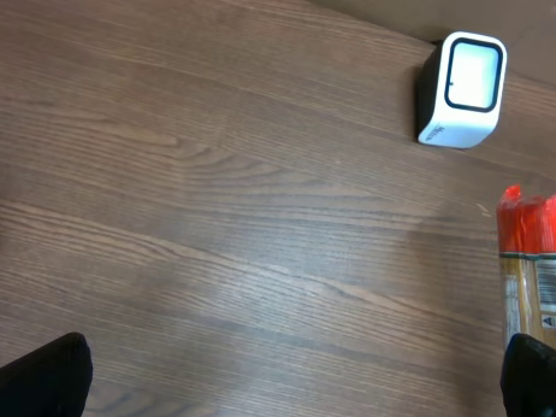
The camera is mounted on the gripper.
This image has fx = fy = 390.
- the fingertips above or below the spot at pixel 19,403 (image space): above
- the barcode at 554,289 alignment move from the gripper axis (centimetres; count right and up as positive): [21.5, -11.9]
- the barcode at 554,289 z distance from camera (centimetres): 31.6
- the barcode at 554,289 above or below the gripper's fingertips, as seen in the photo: above
